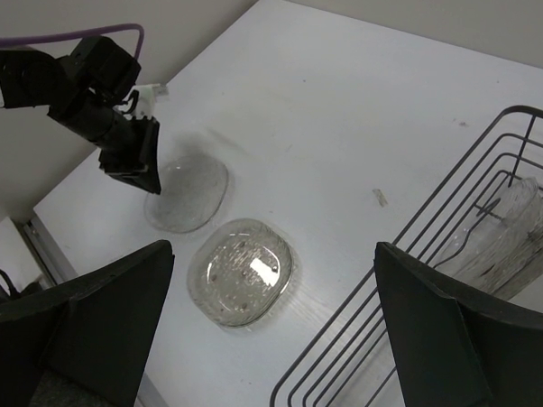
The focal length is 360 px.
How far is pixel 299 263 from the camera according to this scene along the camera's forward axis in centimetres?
47.5

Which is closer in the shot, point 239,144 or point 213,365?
point 213,365

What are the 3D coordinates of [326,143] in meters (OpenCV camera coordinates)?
(0.087, -0.096, 0.563)

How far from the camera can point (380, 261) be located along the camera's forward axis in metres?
0.137

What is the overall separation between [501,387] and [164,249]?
0.115 m

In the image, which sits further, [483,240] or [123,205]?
[123,205]

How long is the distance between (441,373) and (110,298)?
8.8cm

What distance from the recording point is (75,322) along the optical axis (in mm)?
83

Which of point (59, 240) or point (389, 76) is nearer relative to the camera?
point (389, 76)

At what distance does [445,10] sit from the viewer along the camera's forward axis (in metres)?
0.547

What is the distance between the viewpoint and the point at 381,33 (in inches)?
25.55

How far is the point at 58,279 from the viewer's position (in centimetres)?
60.4

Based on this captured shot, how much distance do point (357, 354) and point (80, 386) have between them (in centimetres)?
36.7

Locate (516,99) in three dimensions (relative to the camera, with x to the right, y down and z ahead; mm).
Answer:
(355, -150, 493)

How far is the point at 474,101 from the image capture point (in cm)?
51.3

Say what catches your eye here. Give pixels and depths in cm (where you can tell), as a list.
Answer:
- clear plate (186,195)
- dish rack (458,192): 45.2 cm
- smoky plate (242,272): 49.6 cm

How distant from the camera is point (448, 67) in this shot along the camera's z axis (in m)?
0.560

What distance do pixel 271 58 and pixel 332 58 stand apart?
129mm
